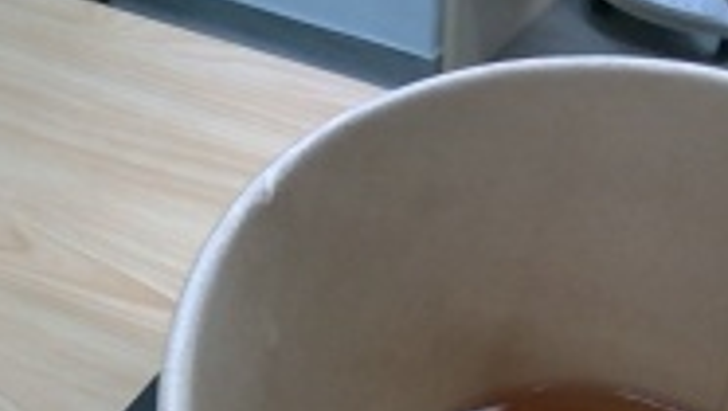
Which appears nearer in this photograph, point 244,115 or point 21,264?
point 21,264

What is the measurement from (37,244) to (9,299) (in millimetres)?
33

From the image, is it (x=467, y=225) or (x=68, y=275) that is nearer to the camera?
(x=467, y=225)

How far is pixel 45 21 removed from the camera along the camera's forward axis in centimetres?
51.6

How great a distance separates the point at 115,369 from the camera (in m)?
0.297

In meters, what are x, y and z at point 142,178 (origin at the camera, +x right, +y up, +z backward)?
(-0.093, 0.011, -0.390)

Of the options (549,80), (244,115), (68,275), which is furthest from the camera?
(244,115)

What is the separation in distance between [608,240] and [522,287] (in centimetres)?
1.4

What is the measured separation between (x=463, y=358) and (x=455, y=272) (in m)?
0.018

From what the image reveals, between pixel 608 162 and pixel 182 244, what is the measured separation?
26.8cm

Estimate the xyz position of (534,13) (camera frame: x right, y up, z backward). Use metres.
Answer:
(0.396, 0.438, -1.963)

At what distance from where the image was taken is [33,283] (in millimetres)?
334

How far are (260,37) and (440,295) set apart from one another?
1780 millimetres

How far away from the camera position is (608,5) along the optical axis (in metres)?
2.021

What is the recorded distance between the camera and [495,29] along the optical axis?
1.787 meters

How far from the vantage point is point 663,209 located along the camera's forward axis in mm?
106

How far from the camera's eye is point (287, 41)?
1814 mm

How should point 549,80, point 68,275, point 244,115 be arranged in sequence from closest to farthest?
1. point 549,80
2. point 68,275
3. point 244,115

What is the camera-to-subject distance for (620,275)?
117 mm

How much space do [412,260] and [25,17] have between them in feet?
1.541

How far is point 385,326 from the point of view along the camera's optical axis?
10.9cm

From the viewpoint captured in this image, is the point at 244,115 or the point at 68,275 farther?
the point at 244,115

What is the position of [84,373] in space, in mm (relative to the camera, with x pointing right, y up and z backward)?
(-91, -57, -295)
